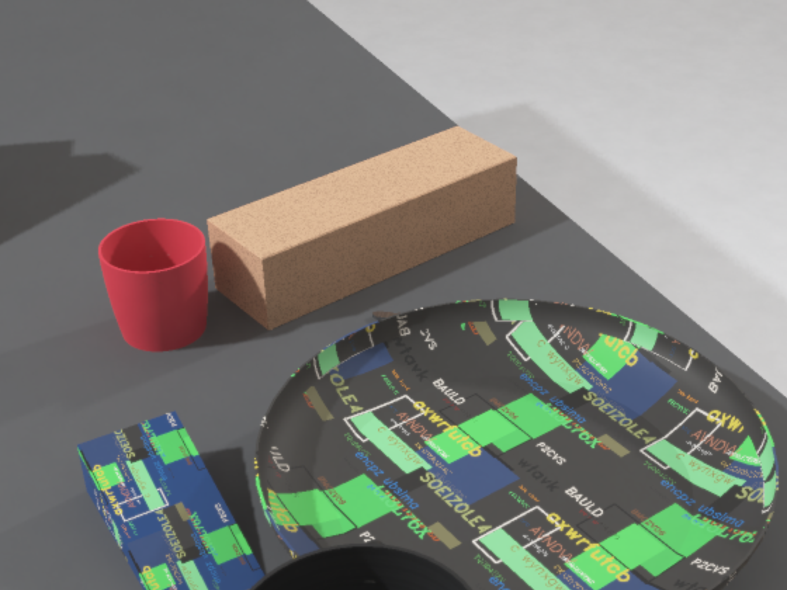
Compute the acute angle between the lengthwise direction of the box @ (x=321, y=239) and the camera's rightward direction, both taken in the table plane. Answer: 38°.
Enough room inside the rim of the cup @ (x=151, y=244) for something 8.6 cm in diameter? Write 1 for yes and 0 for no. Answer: 0
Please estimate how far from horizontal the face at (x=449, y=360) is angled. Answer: 22°.
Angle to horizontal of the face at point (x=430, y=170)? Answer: 0°.
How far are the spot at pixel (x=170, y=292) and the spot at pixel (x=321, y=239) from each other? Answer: 9.2 cm.
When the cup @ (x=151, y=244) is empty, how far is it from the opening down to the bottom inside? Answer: 4.8 cm.
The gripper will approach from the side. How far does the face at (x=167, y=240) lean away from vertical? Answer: 3°.
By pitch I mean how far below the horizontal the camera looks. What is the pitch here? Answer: 33°.
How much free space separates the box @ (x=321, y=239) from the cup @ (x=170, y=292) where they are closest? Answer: 1.5 cm.
